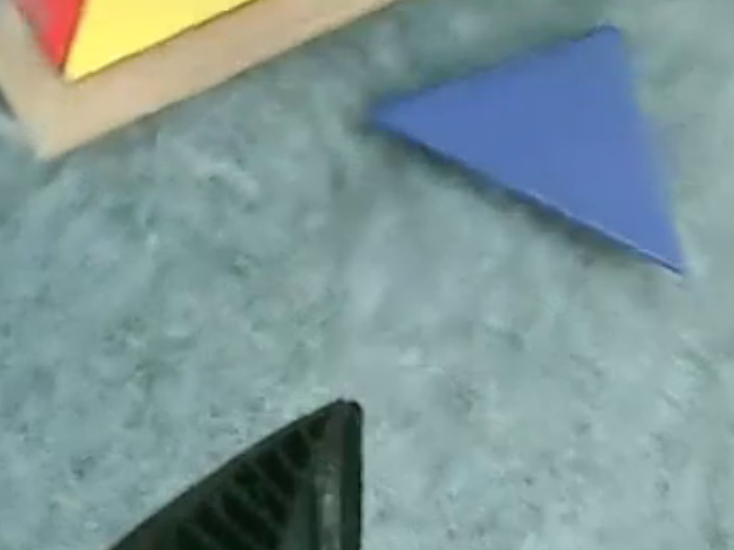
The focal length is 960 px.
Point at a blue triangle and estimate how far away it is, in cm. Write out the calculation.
Position in the image: (549, 122)
Edges: (525, 197), (607, 29)
Apparent size = √((607 - 525)² + (197 - 29)²) = 187 px
Actual size ≈ 3.4 cm
Depth = focal length · actual size / apparent size = 960 · 3.4 / 187 = 17.5 cm
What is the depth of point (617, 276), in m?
0.188
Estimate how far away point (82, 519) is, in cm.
18.4
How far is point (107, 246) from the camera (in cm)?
17.5
